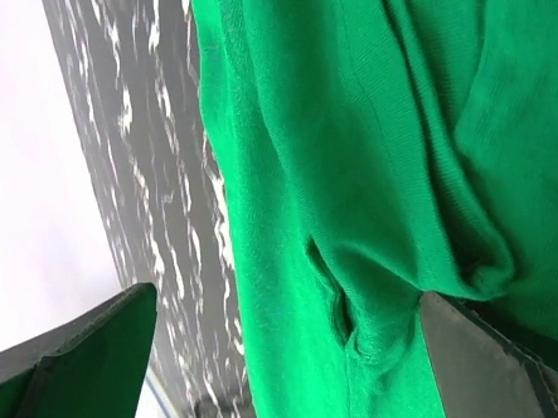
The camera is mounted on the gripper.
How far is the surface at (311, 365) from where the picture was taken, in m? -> 0.210 m
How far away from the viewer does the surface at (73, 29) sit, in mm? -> 456 mm
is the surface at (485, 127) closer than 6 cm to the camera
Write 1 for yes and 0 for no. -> 0
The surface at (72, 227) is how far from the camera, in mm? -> 719 mm
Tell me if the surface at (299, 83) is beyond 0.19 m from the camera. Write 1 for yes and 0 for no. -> 0
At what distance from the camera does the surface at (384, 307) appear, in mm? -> 151 mm
